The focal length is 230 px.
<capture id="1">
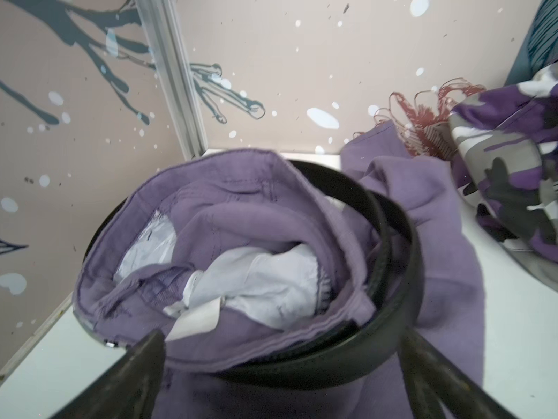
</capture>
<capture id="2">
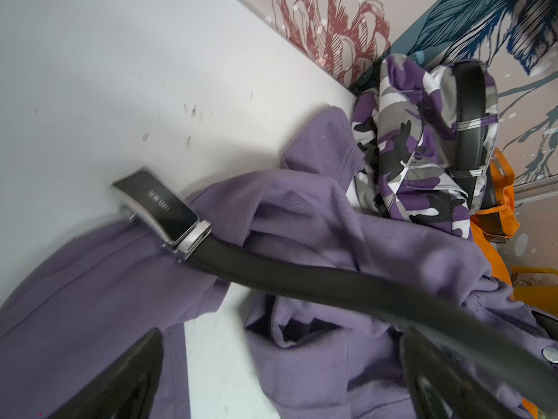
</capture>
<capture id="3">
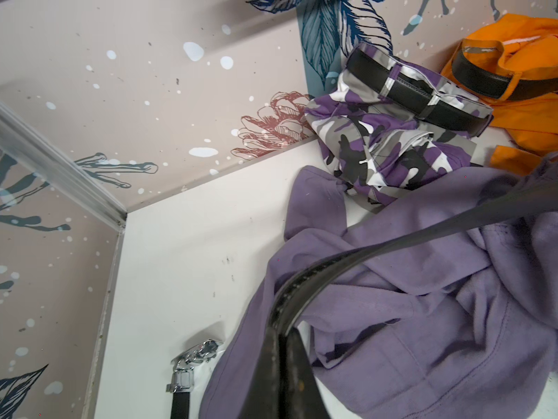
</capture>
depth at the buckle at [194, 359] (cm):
33.4
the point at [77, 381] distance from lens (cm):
41.6
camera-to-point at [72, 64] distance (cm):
39.3
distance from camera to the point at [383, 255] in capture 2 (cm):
31.3
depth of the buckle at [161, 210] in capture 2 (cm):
17.9
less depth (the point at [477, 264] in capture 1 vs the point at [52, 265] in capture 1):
point at [477, 264] in capture 1
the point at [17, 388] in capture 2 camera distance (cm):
14.1
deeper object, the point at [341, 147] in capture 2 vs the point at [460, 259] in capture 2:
point at [341, 147] in capture 2
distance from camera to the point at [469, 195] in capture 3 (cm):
29.7
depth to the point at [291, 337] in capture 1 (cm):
11.8
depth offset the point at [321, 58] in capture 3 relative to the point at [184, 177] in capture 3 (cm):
-11.3
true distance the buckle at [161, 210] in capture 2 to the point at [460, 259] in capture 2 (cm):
34.8
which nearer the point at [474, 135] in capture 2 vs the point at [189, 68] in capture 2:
point at [189, 68] in capture 2
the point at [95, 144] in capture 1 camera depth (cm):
31.9
